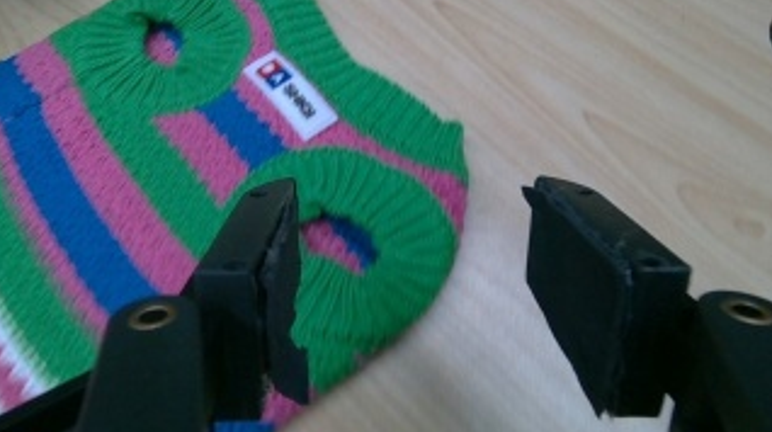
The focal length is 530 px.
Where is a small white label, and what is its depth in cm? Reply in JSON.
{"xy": [275, 76], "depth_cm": 18.6}
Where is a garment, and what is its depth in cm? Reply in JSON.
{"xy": [54, 175], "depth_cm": 16.8}
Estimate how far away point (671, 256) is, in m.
0.072
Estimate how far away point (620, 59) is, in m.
0.203
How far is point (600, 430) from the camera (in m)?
0.138
